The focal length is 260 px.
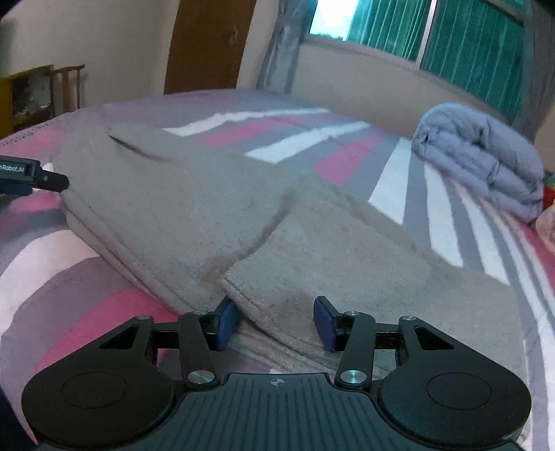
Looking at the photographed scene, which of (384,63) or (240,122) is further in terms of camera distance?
(384,63)

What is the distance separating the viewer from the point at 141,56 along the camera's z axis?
1631mm

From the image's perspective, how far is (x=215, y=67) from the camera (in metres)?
1.707

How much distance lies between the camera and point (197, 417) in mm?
43

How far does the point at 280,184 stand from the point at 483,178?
74.5cm

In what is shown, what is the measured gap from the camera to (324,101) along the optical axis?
5.070ft

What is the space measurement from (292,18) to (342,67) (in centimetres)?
47.4

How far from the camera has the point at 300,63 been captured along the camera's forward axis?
1483 mm

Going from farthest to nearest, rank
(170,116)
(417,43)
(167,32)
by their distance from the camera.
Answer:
(167,32) → (417,43) → (170,116)

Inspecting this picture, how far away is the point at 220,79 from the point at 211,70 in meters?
0.130

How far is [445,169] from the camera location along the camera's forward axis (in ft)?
2.128

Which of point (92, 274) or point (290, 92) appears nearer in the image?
point (92, 274)

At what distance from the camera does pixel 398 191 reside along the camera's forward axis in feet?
1.319

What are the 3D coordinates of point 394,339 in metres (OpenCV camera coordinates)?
(0.042, 0.036, 0.082)

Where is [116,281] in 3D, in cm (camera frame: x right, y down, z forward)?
(-10.6, 2.7, 14.5)

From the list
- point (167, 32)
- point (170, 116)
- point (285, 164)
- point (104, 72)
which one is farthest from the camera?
point (167, 32)

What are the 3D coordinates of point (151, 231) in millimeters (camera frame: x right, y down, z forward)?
(-97, -7, 181)

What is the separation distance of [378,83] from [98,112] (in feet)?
5.097

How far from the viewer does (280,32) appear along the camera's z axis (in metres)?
1.300

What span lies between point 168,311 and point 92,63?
7.703ft

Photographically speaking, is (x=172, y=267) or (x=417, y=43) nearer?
(x=172, y=267)

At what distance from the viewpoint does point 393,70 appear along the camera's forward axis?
1273 millimetres

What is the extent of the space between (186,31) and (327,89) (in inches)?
55.98
